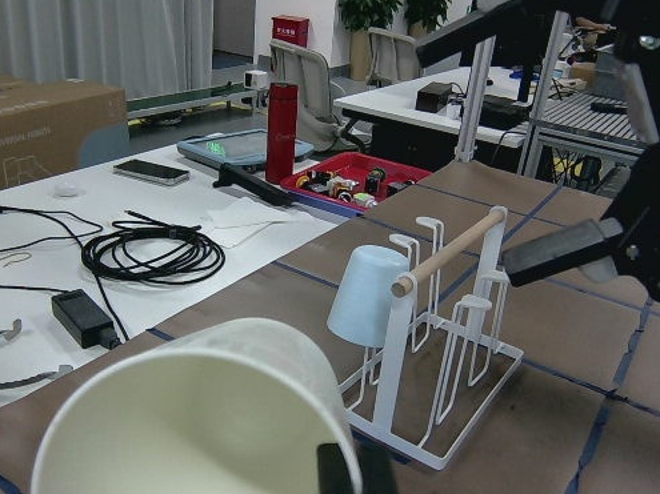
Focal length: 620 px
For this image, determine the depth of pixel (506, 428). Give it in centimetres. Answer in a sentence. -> Pixel (506, 428) is at a depth of 63.0 cm.
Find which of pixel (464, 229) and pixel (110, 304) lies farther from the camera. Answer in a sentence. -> Given pixel (464, 229) and pixel (110, 304), the farther one from the lens is pixel (464, 229).
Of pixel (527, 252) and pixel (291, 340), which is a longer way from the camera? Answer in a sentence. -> Looking at pixel (527, 252) and pixel (291, 340), the one further back is pixel (527, 252).
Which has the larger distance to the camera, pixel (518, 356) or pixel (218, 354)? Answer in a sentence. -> Of pixel (518, 356) and pixel (218, 354), the more remote from the camera is pixel (518, 356).
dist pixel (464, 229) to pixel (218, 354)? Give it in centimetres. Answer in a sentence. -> The actual distance between pixel (464, 229) and pixel (218, 354) is close to 97.6 cm.
